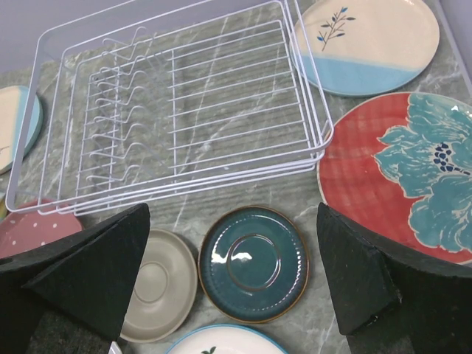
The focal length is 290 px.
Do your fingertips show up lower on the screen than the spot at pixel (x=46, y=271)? No
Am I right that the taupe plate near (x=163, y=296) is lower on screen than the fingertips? Yes
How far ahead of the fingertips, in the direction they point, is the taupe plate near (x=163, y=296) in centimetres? Around 3.8 cm
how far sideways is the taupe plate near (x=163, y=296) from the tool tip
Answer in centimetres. 9.8 cm left
